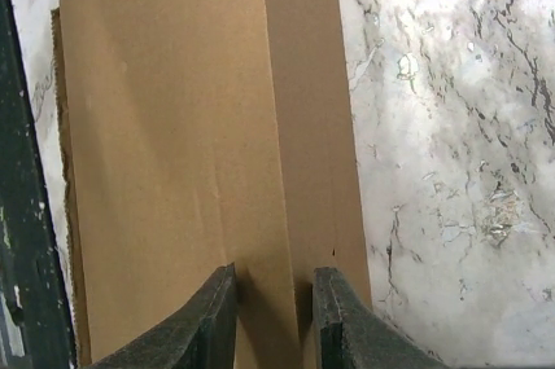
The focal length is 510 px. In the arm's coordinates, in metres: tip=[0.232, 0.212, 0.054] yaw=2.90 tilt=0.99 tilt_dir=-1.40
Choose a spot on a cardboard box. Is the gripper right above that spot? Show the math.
Cardboard box: pixel (204, 97)
Where the gripper would land: (277, 275)
Error right in the image: about -0.020 m
Error up in the image: about 0.054 m
Image right, in the arm's axes = (cos(yaw), sin(yaw)) = (cos(2.90), sin(2.90)) = (-0.971, 0.239)
Image up, in the arm's axes = (-sin(yaw), cos(yaw)) = (-0.239, -0.971)
Move = error right * image right + error up * image up = -0.020 * (-0.971, 0.239) + 0.054 * (-0.239, -0.971) = (0.007, -0.057) m
Target = tip + move = (0.232, 0.212) + (0.007, -0.057) = (0.239, 0.155) m
Length of the move = sqrt(0.007^2 + (-0.057)^2) = 0.057 m
Lined up (within 0.02 m)? 0.057 >= 0.02, so no
